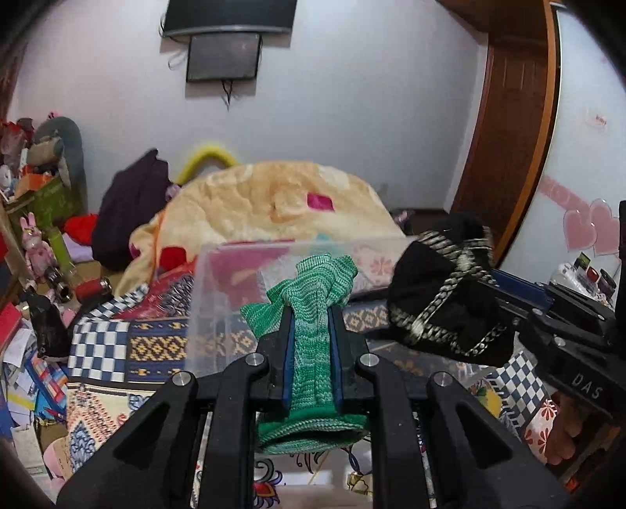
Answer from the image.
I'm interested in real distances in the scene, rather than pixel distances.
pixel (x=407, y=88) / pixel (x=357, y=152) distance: 0.66 m
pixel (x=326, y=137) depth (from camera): 1.46 m
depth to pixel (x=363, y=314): 0.25 m
